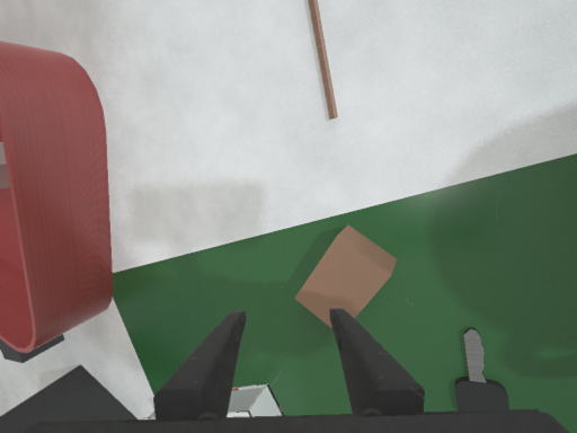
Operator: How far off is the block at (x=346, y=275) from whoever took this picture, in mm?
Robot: Around 151 mm.
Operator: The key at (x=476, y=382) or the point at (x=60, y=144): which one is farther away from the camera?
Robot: The point at (x=60, y=144) is further.
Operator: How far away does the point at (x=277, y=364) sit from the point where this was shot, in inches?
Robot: 8.5 in from the camera.
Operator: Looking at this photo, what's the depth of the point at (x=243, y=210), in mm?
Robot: 195 mm or so.
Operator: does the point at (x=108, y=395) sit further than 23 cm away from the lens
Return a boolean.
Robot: True
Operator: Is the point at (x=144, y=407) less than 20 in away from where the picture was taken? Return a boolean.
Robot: True
